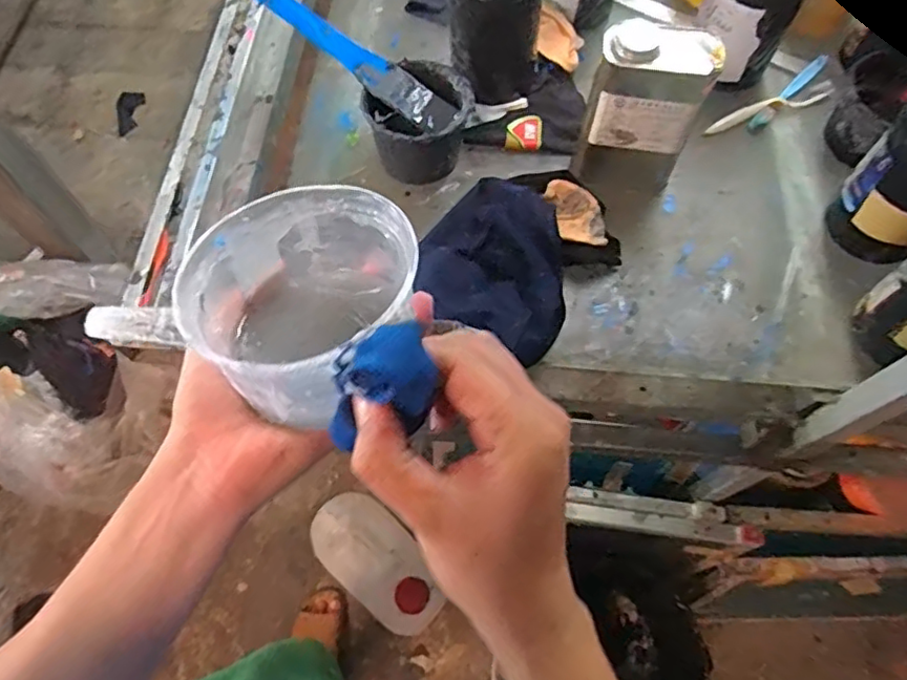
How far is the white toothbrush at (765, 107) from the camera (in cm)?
77.4
